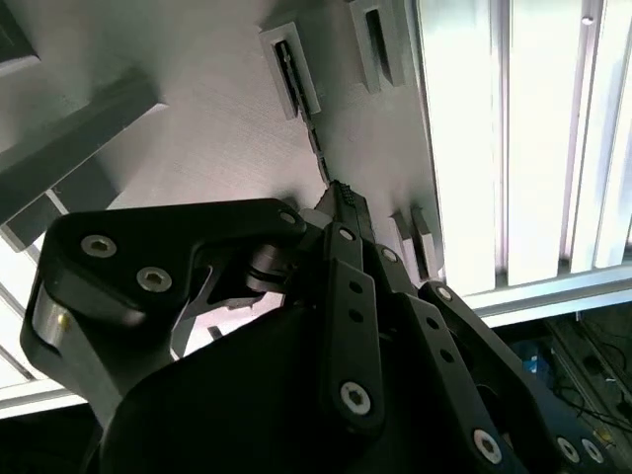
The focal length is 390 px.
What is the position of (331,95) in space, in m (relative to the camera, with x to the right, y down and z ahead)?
(0.008, -0.065, 0.183)

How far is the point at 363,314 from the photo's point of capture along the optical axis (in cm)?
8.8

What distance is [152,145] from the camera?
0.638 ft

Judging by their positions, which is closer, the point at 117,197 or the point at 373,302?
the point at 373,302

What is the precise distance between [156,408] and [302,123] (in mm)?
156

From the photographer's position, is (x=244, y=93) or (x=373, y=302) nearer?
(x=373, y=302)

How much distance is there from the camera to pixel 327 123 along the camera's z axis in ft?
0.627

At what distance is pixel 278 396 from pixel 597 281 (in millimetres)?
269

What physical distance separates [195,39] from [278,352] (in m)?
0.149

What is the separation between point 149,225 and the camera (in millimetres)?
89

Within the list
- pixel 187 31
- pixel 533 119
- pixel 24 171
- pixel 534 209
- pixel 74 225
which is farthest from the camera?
pixel 534 209

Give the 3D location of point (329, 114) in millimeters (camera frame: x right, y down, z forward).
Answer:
(7, -58, 188)

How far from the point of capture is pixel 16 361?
0.297 metres

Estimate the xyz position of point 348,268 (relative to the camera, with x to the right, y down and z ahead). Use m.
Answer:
(0.009, 0.009, 0.103)

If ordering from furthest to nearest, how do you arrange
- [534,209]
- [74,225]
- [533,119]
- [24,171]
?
[534,209] → [533,119] → [24,171] → [74,225]

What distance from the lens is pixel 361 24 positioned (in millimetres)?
145

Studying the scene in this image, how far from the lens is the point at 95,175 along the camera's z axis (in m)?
0.192

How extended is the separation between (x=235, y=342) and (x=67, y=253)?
0.116 ft

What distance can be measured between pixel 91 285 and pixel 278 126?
0.450 ft

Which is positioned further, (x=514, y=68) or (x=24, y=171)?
(x=514, y=68)

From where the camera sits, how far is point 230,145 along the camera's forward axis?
7.69 inches

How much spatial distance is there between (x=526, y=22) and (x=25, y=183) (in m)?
0.200

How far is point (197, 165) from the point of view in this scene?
201mm
